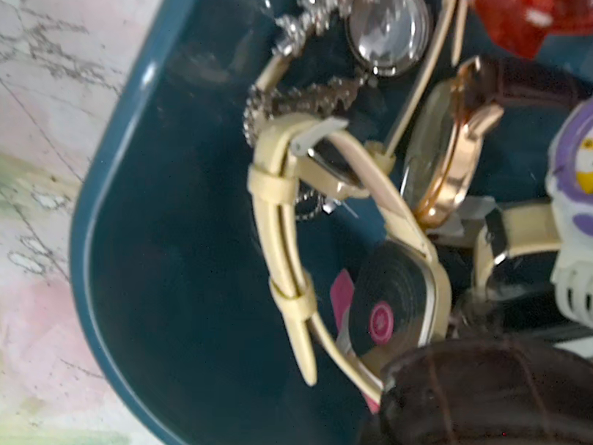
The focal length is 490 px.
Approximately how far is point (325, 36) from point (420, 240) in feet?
0.20

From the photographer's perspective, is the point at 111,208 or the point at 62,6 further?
the point at 62,6

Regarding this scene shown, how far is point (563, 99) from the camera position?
4.15 inches

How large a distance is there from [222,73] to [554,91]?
7.9 centimetres

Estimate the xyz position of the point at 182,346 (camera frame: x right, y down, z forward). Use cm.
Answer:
(-2.9, 3.0, 14.7)

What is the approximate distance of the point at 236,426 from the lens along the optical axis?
14.5 cm

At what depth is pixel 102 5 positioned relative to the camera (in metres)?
0.17

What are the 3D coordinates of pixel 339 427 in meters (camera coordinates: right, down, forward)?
(0.015, 0.058, 0.159)

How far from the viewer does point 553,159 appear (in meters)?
0.10

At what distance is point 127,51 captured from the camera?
174mm

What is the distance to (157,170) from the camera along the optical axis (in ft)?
0.41

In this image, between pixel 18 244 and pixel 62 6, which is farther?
pixel 18 244

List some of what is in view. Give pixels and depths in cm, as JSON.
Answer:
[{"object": "brown-strapped watch", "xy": [513, 399], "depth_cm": 8.5}, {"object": "storage box", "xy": [171, 185], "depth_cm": 13.6}]

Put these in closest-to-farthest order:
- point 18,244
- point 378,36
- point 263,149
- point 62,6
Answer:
point 263,149
point 378,36
point 62,6
point 18,244

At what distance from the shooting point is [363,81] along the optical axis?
5.53 inches

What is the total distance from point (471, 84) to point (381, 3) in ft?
0.11

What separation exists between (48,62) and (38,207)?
54mm

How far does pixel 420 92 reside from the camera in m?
0.13
